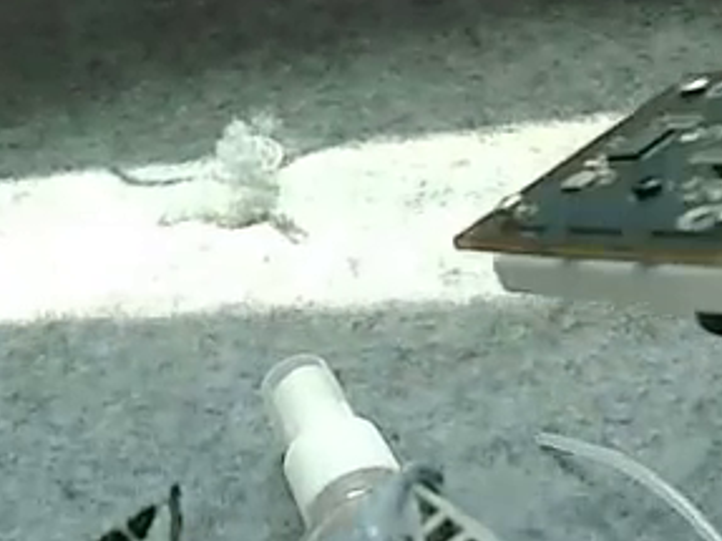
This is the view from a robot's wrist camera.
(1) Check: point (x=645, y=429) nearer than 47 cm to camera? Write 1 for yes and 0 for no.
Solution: 1
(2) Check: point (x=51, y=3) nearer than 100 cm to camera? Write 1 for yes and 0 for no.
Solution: 1
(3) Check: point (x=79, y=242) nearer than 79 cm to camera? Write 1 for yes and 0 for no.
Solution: 1
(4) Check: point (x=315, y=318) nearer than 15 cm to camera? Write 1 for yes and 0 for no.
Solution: 0
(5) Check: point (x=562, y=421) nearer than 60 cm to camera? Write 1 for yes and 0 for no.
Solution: 1
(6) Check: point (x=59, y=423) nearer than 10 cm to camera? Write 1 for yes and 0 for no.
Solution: 0
